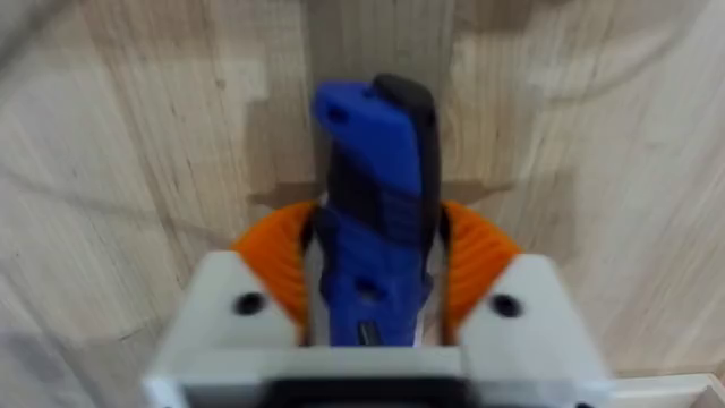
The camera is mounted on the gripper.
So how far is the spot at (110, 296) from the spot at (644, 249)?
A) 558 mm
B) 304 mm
B) 304 mm
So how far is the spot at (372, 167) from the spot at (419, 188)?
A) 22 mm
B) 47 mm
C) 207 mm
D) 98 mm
A) 22 mm
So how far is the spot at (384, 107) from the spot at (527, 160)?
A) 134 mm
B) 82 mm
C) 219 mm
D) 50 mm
B) 82 mm
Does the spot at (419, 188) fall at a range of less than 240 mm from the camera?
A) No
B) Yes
B) Yes
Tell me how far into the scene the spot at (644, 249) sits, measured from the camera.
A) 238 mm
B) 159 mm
A) 238 mm
